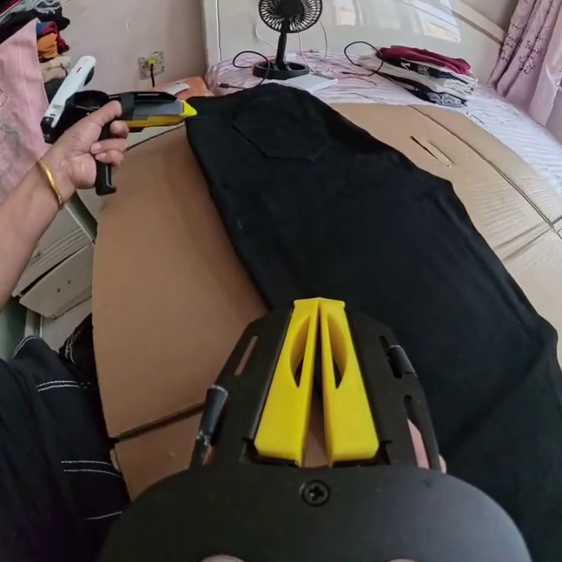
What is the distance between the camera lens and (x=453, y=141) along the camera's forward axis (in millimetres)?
491

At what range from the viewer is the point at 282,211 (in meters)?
0.297

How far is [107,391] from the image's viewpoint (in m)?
0.206

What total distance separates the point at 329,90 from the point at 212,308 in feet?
2.602

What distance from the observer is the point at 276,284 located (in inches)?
9.57

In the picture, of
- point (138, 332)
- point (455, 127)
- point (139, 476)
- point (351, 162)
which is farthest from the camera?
point (455, 127)

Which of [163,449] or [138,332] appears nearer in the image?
[163,449]

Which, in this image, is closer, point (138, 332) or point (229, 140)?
point (138, 332)

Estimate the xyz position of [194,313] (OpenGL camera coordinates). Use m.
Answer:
(-0.092, -0.032, -0.248)

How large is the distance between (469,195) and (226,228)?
429 millimetres

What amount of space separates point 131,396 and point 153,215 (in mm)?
247

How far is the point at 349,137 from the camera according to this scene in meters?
0.387

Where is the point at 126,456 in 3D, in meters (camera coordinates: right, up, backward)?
(-0.158, -0.162, -0.172)

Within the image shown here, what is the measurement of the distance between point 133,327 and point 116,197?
0.265 m

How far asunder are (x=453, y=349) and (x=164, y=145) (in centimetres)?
61.1

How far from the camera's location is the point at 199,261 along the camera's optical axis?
283 mm

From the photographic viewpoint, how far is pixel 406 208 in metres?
0.297

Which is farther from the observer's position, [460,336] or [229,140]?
[229,140]

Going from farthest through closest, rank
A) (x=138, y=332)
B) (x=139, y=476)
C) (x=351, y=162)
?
(x=351, y=162) → (x=138, y=332) → (x=139, y=476)

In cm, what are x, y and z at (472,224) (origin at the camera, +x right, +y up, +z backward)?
(27.8, 9.1, -28.4)

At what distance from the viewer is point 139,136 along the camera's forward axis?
0.497m

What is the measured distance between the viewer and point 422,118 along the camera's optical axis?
0.560 metres

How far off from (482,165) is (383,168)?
0.356 metres
